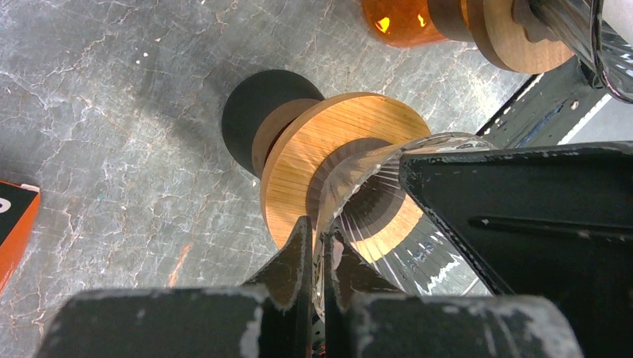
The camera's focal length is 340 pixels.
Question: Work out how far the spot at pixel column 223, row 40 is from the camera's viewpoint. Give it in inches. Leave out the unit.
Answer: 10.1

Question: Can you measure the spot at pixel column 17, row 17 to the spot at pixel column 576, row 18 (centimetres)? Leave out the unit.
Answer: 29.8

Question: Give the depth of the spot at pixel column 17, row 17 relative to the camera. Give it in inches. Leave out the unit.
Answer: 8.2

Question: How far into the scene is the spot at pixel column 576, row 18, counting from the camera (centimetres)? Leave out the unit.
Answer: 13.8

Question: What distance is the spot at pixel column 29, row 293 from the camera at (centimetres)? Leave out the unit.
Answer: 27.7

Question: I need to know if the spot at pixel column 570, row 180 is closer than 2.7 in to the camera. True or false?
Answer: false

